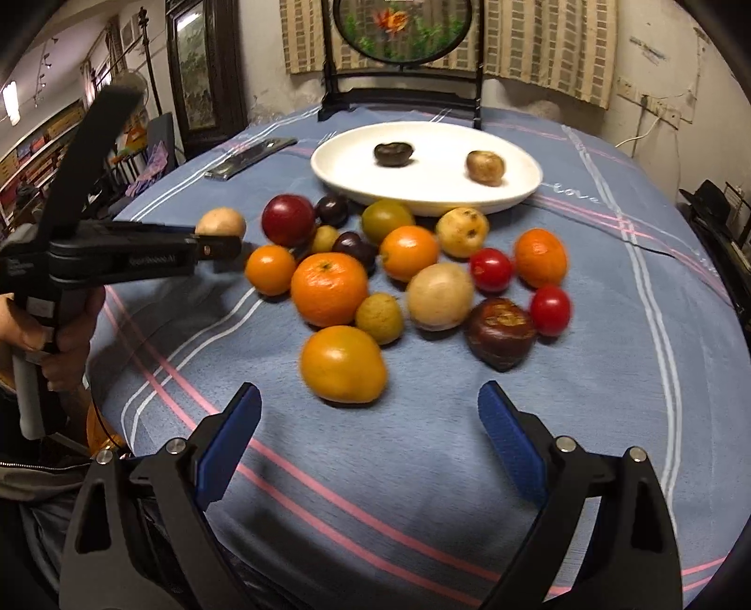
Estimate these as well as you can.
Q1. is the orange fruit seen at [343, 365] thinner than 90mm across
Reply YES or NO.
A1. YES

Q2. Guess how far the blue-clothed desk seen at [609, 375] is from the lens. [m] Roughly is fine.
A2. Approximately 0.13m.

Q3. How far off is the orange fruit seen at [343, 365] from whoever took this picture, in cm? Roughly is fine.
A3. Maybe 12cm.

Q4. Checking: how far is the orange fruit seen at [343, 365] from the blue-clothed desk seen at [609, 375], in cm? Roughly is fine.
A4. Around 16cm, point to point.

